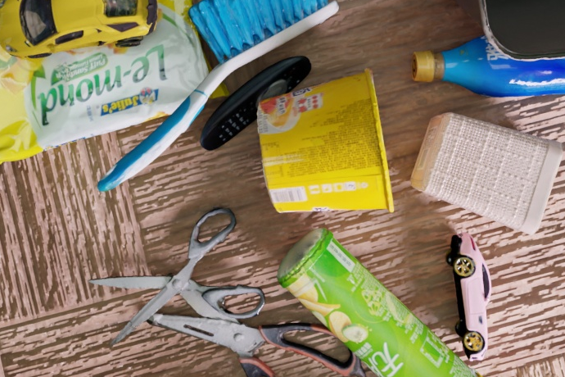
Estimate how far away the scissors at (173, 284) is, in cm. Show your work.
Edge pixels: (110, 344), (260, 288)
Physical size parallel to the image plane ~ 15.9 cm
Size in the image = sqrt((260 - 110)**2 + (344 - 288)**2) = 160 px
Focal length ~ 750 px
Distance = focal length * physical size / size in the image = 750 * 15.9 / 160 = 74.5 cm
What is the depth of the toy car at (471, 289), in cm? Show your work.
Edge pixels: (463, 233), (480, 360)
Physical size parallel to the image plane ~ 12.5 cm
Size in the image = sqrt((480 - 463)**2 + (360 - 233)**2) = 128 px
Distance = focal length * physical size / size in the image = 750 * 12.5 / 128 = 73.2 cm
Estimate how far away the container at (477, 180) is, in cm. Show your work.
Edge pixels: (420, 146), (550, 190)
Physical size parallel to the image plane ~ 13.2 cm
Size in the image = sqrt((550 - 420)**2 + (190 - 146)**2) = 137 px
Distance = focal length * physical size / size in the image = 750 * 13.2 / 137 = 72.3 cm
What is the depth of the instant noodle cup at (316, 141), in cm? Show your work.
Edge pixels: (367, 69), (366, 210)
Physical size parallel to the image plane ~ 13.2 cm
Size in the image = sqrt((367 - 366)**2 + (210 - 69)**2) = 141 px
Distance = focal length * physical size / size in the image = 750 * 13.2 / 141 = 70.2 cm
